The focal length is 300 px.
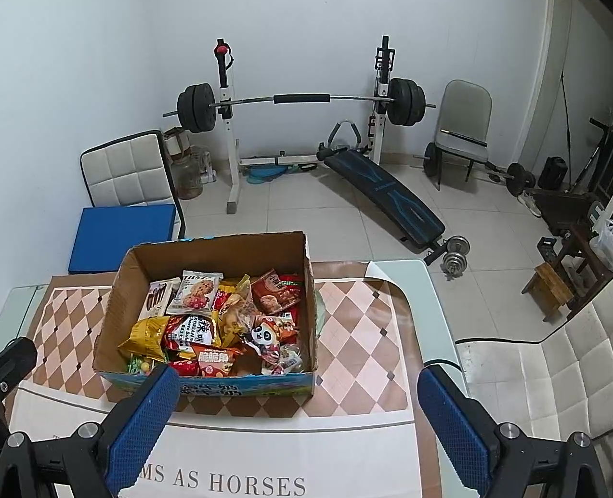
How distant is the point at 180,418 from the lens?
0.378 metres

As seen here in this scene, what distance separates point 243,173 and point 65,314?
1.853 metres

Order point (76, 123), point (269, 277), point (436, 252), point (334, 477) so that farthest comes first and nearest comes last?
point (436, 252) > point (76, 123) > point (269, 277) > point (334, 477)

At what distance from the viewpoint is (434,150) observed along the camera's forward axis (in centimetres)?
198.2

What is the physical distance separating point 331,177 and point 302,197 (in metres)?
0.320

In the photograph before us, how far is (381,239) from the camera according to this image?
5.560 ft

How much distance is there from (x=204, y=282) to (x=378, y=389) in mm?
343

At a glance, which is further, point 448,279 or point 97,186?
point 448,279

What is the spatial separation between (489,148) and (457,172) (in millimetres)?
387

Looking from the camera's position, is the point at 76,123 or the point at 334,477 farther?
the point at 76,123

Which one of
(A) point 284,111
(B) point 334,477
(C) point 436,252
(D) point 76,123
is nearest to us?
(B) point 334,477

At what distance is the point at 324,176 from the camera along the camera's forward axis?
219.4 centimetres

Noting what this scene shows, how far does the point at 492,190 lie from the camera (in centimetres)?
216.3

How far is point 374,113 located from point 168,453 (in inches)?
78.43

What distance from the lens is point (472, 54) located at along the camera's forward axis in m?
1.567

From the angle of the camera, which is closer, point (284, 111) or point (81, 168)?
point (81, 168)

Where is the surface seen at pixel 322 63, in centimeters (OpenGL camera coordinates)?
(11.2, 125.1, -171.4)

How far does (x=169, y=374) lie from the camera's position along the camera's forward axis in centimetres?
9.9

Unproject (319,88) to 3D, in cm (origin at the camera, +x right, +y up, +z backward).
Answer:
(9.8, 111.3, -184.7)

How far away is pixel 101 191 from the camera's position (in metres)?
1.041

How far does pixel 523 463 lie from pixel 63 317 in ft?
2.542

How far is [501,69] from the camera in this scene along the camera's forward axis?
5.255ft

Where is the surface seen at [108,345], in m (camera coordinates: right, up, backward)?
(-0.313, -0.143, -0.375)
